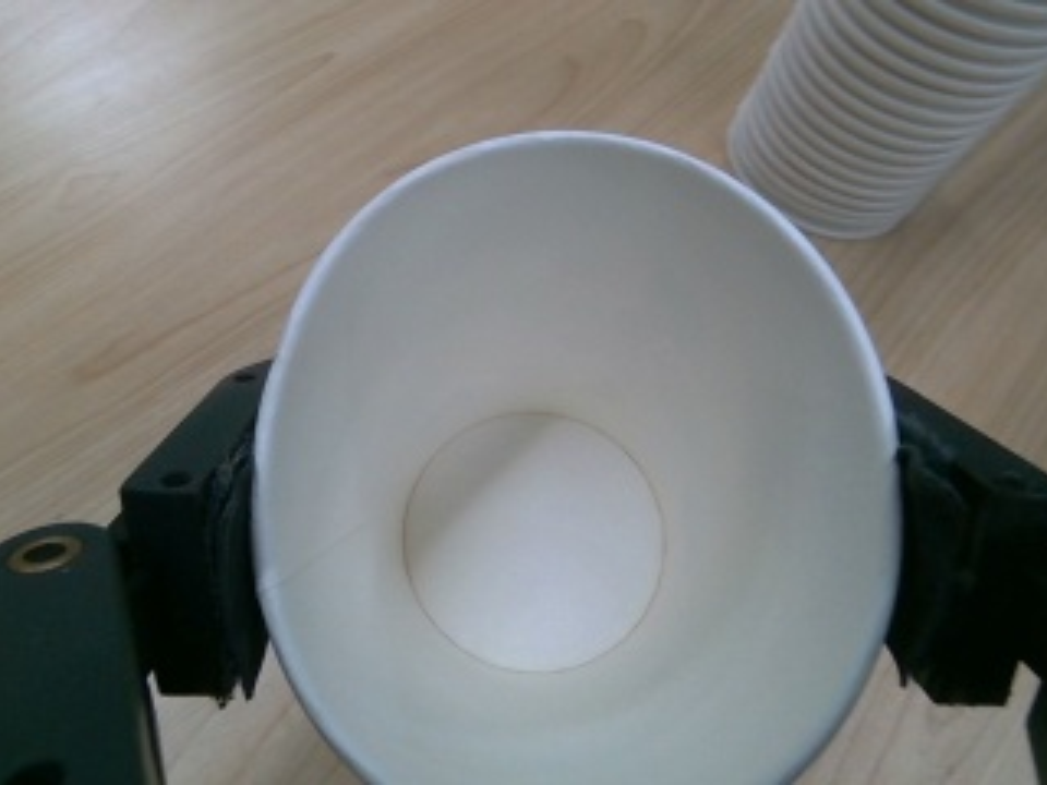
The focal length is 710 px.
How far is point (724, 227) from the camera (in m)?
0.09
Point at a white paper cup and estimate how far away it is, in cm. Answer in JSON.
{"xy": [570, 475], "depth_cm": 14.1}
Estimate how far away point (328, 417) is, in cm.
8.6
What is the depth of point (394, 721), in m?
0.08
